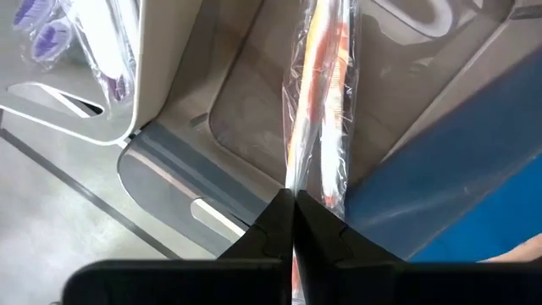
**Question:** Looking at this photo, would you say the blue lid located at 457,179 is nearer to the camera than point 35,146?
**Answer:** Yes.

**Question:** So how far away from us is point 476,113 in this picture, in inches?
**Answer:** 6.3 inches.

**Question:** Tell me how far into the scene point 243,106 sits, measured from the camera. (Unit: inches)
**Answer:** 7.7 inches.

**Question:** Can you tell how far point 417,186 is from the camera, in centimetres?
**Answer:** 18.7 centimetres.

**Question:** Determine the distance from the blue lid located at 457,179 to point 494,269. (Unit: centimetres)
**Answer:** 17.1 centimetres.

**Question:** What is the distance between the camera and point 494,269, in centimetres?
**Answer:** 3.5 centimetres.

